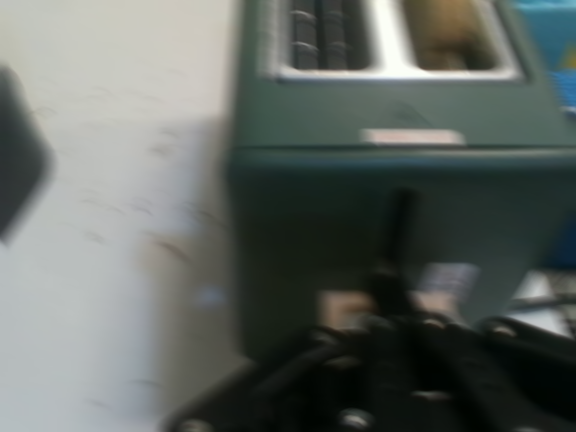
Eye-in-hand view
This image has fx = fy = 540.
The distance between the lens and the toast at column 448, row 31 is 22.9 centimeters.
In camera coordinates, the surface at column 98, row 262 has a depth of 34.3 centimeters.
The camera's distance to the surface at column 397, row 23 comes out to 23.1 centimeters.
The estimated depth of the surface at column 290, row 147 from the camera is 18.3 centimeters.
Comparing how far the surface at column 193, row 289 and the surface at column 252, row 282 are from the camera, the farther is the surface at column 193, row 289.
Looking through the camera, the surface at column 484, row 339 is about 13.6 centimeters away.
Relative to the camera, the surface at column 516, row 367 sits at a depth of 13.5 centimeters.
